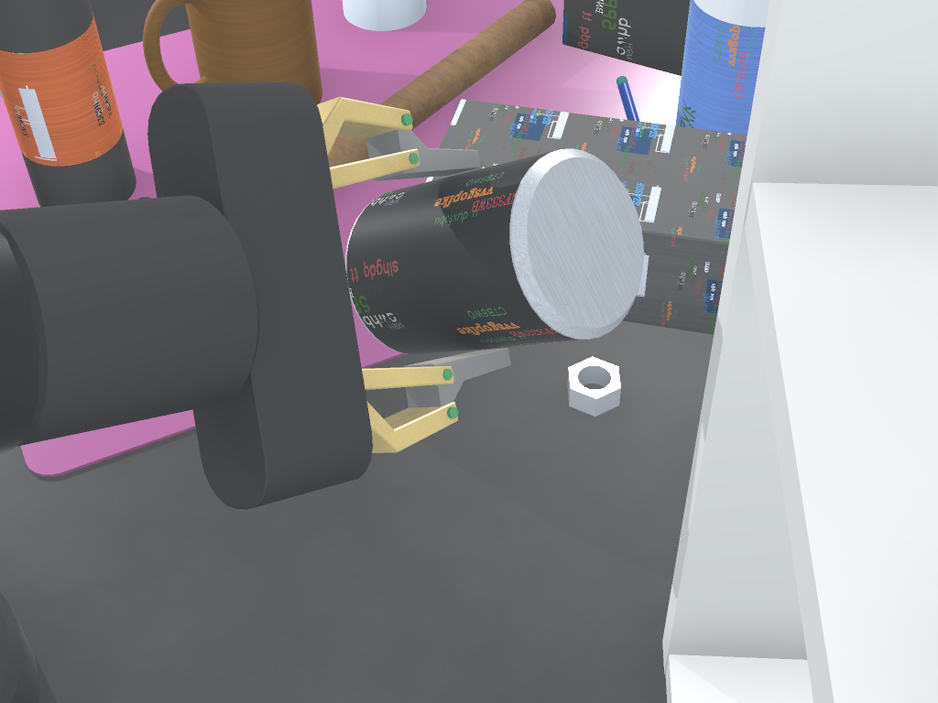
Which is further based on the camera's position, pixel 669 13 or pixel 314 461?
pixel 669 13

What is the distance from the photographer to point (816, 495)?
276 millimetres

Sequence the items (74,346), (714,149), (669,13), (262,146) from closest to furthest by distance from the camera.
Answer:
(74,346) < (262,146) < (714,149) < (669,13)

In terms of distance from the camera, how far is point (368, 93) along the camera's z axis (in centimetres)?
84.4

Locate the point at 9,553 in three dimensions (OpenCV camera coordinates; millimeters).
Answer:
(-214, 94, 593)

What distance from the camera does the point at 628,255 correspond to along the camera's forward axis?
0.503 metres

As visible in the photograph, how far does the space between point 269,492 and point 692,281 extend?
304mm

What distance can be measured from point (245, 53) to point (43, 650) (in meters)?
0.386

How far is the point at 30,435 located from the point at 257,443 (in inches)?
3.03

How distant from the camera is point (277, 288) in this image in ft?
1.413

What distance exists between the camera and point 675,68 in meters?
0.849

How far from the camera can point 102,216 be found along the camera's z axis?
0.391 meters

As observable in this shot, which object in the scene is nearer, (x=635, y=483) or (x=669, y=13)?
(x=635, y=483)

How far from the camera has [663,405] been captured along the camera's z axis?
25.55 inches

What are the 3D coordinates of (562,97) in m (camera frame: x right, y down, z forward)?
(0.062, -0.168, 0.837)

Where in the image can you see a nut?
(594, 375)

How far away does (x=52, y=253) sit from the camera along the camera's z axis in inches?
14.52
